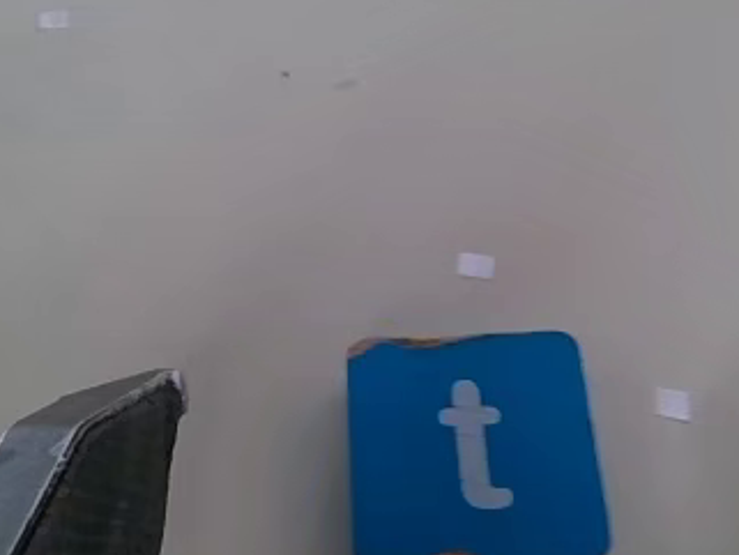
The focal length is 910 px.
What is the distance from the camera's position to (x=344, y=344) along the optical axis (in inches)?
5.08

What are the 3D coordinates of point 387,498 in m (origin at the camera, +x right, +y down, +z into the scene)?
(0.002, 0.025, 0.103)

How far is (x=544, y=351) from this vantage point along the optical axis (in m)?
0.11

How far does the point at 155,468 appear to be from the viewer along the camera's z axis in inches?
3.61

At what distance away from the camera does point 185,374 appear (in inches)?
4.86

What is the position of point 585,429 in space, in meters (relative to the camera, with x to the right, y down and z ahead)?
(0.026, 0.018, 0.108)

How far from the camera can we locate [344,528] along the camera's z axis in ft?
0.37

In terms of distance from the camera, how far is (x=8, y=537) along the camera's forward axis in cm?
6.4

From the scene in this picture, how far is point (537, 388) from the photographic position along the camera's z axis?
0.364 feet

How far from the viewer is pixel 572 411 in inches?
4.30

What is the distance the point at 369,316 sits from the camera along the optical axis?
0.434 feet

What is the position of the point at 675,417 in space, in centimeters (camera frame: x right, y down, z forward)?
(4.1, 1.9, 12.1)
